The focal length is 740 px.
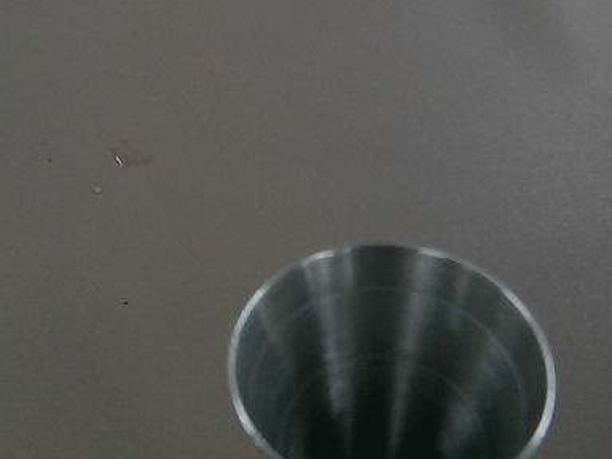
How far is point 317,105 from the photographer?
33.3 cm

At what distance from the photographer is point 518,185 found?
0.31 metres

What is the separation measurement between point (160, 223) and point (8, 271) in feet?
0.19

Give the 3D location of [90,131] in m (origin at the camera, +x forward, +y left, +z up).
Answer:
(0.323, 0.094, 0.043)

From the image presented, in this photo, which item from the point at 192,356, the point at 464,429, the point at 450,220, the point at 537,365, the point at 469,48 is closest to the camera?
the point at 537,365

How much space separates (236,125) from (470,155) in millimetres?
103

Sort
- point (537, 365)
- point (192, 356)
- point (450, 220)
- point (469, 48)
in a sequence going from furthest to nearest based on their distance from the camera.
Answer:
point (469, 48)
point (450, 220)
point (192, 356)
point (537, 365)

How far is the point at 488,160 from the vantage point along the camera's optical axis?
0.31 metres

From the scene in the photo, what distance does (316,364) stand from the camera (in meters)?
0.18

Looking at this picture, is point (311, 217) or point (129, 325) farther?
point (311, 217)

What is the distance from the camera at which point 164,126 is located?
0.33m

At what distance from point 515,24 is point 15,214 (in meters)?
0.25

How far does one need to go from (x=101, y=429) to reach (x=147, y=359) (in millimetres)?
27

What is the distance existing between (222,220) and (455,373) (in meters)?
0.14

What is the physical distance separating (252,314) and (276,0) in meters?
0.26

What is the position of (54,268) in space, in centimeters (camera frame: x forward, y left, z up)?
(28.2, 9.4, -1.5)

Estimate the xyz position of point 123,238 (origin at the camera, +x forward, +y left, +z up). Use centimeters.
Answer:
(29.0, 7.1, -0.3)

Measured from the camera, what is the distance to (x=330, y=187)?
12.02 inches

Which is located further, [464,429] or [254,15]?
[254,15]

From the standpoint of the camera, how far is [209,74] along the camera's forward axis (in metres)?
0.34

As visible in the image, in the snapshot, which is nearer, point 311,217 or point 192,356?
point 192,356

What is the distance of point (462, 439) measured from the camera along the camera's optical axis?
0.18 m

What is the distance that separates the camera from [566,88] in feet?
1.11
